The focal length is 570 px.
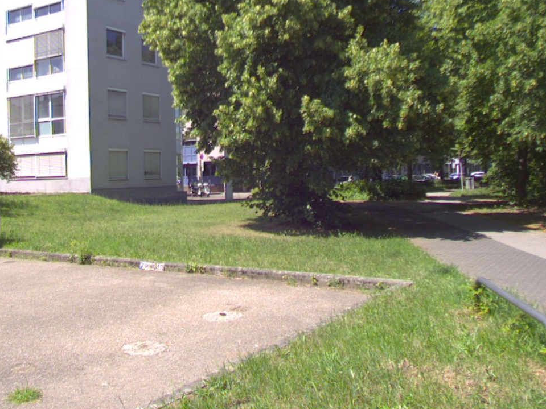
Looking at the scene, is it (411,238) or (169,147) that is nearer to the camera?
(411,238)

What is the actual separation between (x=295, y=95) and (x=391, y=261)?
5.52 metres

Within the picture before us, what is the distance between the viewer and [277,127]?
1305 centimetres

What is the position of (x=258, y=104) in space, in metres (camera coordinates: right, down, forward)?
(-0.34, -2.15, 12.65)

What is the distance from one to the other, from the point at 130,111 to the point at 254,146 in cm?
1698

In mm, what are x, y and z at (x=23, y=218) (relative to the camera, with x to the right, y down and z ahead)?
(-7357, 446, 15880)

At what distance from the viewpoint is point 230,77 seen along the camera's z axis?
47.1 ft

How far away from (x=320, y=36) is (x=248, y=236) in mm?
4726

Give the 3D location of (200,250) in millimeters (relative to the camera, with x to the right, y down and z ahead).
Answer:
(-1308, 811, 10243)

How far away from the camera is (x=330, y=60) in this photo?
13650 mm

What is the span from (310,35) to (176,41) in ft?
10.4

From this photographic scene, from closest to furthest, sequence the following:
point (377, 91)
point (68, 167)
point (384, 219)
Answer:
1. point (377, 91)
2. point (384, 219)
3. point (68, 167)

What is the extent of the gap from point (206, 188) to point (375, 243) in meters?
40.5

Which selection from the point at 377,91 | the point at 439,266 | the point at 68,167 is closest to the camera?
the point at 439,266

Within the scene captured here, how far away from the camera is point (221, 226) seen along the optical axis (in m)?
16.5

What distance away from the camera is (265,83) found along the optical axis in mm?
12713

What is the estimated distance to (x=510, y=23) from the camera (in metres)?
13.9

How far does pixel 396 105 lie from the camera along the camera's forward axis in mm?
12273

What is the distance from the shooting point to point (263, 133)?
13.4 meters

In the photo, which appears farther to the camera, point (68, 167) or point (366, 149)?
point (68, 167)

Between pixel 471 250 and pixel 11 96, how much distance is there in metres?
25.3

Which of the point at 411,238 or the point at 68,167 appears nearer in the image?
the point at 411,238

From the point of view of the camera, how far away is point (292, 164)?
43.9 feet
